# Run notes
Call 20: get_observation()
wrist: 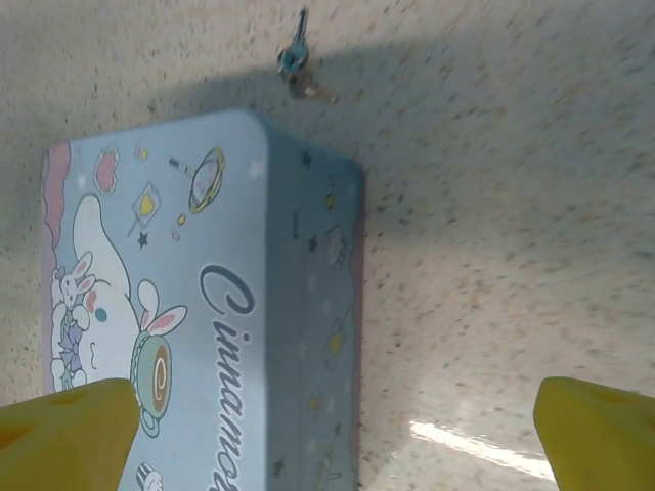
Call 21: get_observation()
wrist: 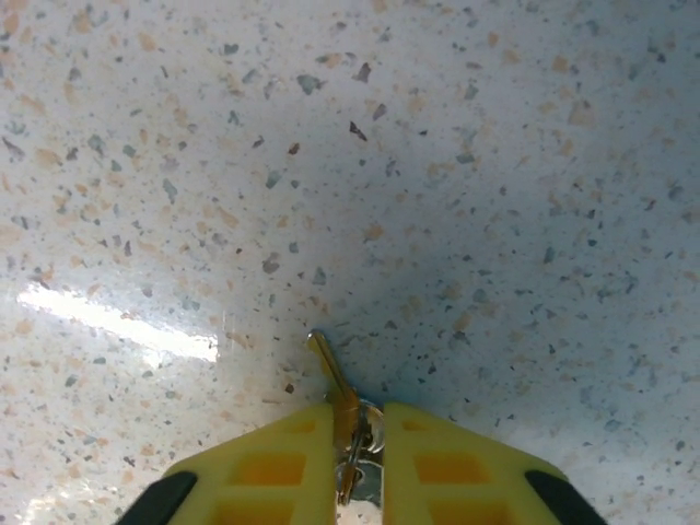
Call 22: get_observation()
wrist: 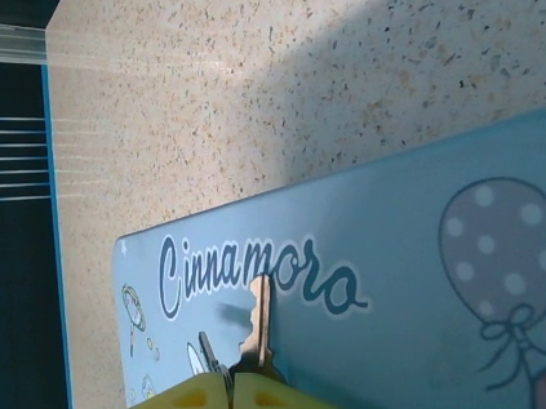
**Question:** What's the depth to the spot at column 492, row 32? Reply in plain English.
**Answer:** From the lens, the spot at column 492, row 32 is about 14.1 centimeters away.

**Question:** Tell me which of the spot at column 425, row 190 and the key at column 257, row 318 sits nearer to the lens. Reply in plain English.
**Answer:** Between the spot at column 425, row 190 and the key at column 257, row 318, the one that comes first in depth is the spot at column 425, row 190.

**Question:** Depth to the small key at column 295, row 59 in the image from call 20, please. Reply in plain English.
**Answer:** The small key at column 295, row 59 in the image from call 20 appears at a camera distance of 20.0 centimeters.

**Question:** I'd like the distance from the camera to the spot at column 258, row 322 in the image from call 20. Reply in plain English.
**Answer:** From where the picture was taken, the spot at column 258, row 322 in the image from call 20 is about 12.0 centimeters away.

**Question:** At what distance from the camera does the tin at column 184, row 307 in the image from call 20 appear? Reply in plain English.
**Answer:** In camera coordinates, the tin at column 184, row 307 in the image from call 20 has a depth of 13.4 centimeters.

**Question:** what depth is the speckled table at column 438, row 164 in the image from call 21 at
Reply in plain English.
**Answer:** The photo places the speckled table at column 438, row 164 in the image from call 21 at a depth of 8.1 centimeters.

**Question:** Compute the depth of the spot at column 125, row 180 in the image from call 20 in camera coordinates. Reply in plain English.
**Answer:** The spot at column 125, row 180 in the image from call 20 is at a depth of 14.8 centimeters.

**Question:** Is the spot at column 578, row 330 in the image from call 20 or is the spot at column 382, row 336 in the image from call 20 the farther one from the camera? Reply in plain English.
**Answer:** Depth comparison of the spot at column 578, row 330 in the image from call 20 and the spot at column 382, row 336 in the image from call 20: the farther is the spot at column 382, row 336 in the image from call 20.

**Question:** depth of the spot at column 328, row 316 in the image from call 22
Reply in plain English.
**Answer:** Looking through the camera, the spot at column 328, row 316 in the image from call 22 is about 8.7 centimeters away.

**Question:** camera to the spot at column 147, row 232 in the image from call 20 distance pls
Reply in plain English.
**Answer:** The photo places the spot at column 147, row 232 in the image from call 20 at a depth of 14.2 centimeters.

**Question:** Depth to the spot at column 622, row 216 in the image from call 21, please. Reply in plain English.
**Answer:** The depth of the spot at column 622, row 216 in the image from call 21 is 8.5 centimeters.

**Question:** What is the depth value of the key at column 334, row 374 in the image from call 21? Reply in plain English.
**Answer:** The depth of the key at column 334, row 374 in the image from call 21 is 9.1 centimeters.

